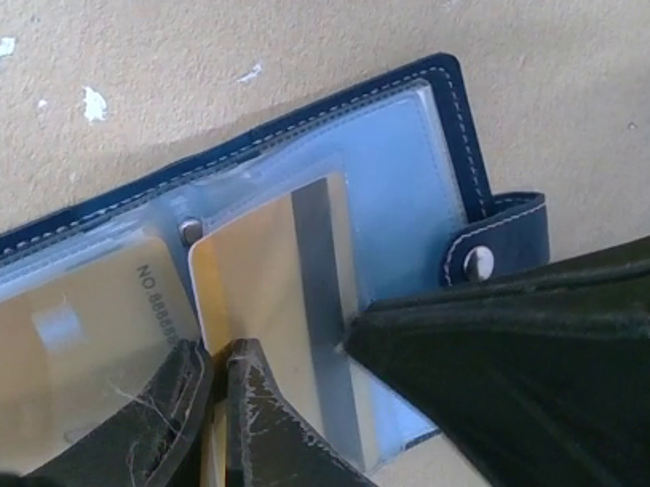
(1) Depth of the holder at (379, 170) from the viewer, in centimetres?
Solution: 17.5 cm.
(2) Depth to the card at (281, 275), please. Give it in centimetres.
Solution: 16.8 cm.
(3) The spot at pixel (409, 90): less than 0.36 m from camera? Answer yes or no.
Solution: Yes.
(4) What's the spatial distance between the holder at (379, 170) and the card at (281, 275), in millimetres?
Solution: 36 mm.
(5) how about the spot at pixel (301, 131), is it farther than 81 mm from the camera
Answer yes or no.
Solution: Yes.
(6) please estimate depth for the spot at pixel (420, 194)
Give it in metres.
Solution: 0.181 m.
